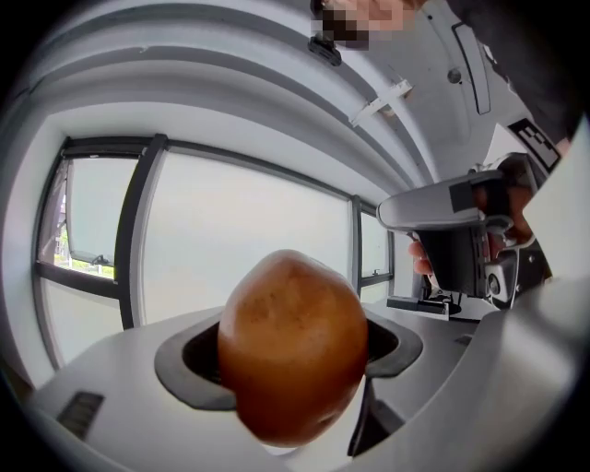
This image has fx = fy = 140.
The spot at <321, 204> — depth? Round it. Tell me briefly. Seen from the camera, the spot at <321, 204> lies at a depth of 1.17 metres.
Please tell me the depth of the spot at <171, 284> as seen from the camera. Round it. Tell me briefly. The estimated depth of the spot at <171, 284> from the camera is 0.57 metres.
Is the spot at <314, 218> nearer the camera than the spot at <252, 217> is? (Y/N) N.
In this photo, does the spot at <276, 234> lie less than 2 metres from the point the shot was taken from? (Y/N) Y.
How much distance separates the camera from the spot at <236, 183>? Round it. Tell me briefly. The camera sees the spot at <236, 183> at a depth of 0.81 metres.
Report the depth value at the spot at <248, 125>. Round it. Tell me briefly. The depth of the spot at <248, 125> is 0.56 metres.
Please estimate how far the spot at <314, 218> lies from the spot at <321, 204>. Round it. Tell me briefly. The 3D distance between the spot at <314, 218> and the spot at <321, 204> comes to 0.15 metres.
